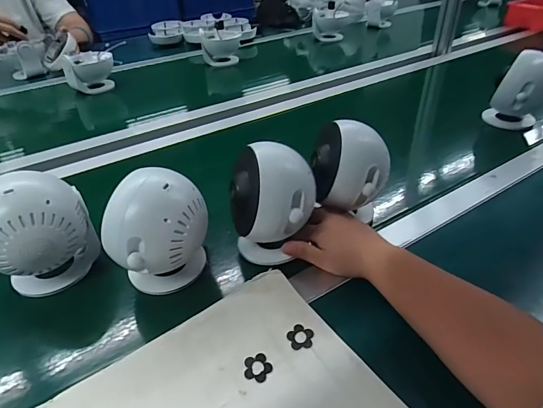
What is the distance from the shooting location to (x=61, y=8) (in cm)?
134.0

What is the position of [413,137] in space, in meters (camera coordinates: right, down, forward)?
(0.482, -0.225, 1.281)

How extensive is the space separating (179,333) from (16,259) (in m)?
0.185

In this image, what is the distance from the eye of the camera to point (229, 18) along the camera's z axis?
4.781 ft

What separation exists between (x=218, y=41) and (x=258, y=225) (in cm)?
83.9

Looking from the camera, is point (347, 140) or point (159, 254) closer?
point (159, 254)

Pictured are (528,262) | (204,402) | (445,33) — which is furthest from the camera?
(445,33)

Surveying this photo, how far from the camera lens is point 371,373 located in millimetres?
346

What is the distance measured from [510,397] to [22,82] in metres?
1.278

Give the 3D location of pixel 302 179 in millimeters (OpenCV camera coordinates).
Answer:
(35, -27, 419)

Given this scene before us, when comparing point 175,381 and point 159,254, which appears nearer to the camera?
point 175,381

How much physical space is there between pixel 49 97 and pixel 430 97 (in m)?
1.155

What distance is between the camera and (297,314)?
39.9 cm

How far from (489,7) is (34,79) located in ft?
6.009

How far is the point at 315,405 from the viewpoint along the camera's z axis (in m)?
0.329

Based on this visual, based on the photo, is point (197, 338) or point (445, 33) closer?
point (197, 338)

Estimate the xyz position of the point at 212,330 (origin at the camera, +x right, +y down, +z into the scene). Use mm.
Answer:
(-60, 129, 386)

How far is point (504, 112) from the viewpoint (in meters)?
0.739

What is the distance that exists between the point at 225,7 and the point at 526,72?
213.2 centimetres

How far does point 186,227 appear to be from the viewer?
39.0 cm

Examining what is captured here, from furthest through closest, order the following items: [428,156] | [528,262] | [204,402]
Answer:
[428,156] → [528,262] → [204,402]

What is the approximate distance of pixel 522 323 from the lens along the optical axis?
309 millimetres

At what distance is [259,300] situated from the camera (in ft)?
1.342
